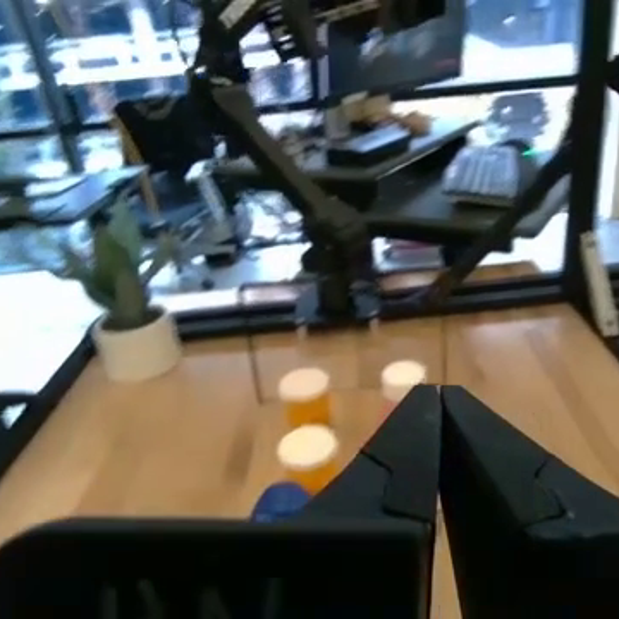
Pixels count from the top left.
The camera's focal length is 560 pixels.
the white cap seen at (308, 444) breadth (millimeters): 46
